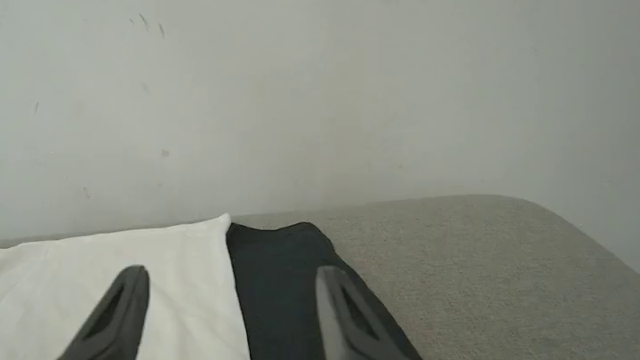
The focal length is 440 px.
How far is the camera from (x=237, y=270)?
0.367 metres

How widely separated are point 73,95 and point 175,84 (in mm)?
129

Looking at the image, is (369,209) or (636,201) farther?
(636,201)

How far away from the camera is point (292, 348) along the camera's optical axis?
0.285 metres

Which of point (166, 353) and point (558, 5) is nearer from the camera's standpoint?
point (166, 353)

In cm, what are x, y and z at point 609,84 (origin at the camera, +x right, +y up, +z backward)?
(35.9, 11.7, -63.6)

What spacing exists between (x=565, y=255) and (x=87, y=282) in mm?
426

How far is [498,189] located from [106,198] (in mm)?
554

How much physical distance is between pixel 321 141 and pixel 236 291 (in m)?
0.300

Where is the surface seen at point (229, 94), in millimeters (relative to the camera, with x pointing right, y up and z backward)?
(-113, 106, -547)

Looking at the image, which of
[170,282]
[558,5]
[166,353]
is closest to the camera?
[166,353]

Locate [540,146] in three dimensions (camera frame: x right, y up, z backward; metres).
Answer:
(0.289, 0.043, -0.658)

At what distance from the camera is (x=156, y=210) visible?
1.958 ft

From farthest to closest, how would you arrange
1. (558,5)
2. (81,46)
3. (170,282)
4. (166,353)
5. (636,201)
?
(636,201)
(558,5)
(81,46)
(170,282)
(166,353)

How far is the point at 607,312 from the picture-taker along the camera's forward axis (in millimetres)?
357

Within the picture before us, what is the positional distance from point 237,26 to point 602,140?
511 millimetres

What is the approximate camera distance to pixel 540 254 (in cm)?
42.7

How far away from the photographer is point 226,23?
0.511 metres

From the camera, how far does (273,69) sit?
545mm

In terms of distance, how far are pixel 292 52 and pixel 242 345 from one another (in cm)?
36.5

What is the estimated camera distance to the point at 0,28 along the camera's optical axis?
0.460 m

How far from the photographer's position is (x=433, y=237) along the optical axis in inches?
17.44

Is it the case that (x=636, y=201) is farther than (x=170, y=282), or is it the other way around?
(x=636, y=201)
